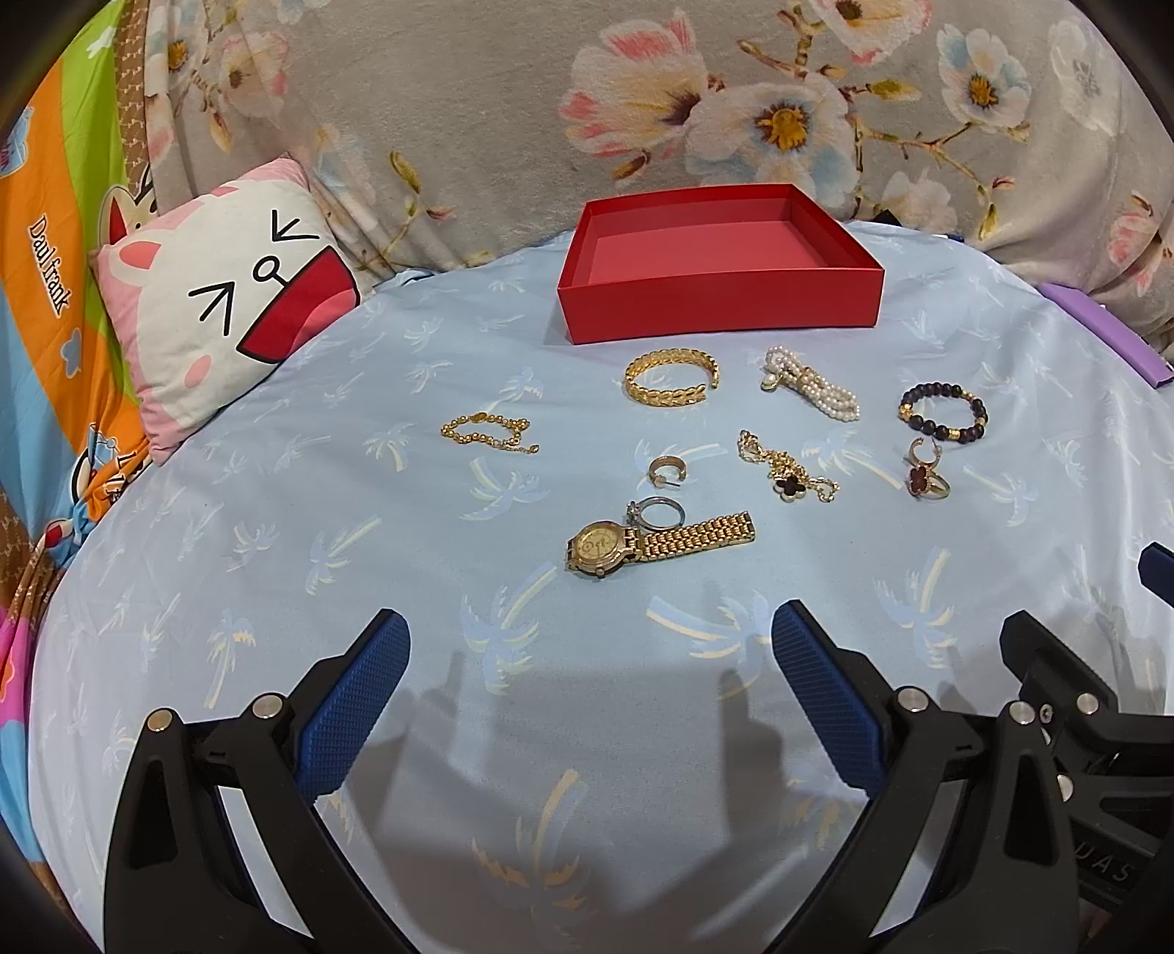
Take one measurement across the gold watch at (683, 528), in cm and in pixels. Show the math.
Physical size ≈ 7.5 cm
Edges: (567, 557), (747, 513)
Apparent size = √((747 − 567)² + (557 − 513)²) = 185 px
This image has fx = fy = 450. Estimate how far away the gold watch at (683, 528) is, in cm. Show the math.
Distance from the camera = focal length × physical size ÷ apparent size = 450 × 7.5 ÷ 185 = 18.2 cm
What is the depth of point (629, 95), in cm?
37.6
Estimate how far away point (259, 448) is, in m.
0.30
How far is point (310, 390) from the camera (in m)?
0.37
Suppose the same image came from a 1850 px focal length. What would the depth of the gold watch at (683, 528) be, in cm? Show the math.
Distance from the camera = focal length × physical size ÷ apparent size = 1850 × 7.5 ÷ 185 = 75.0 cm
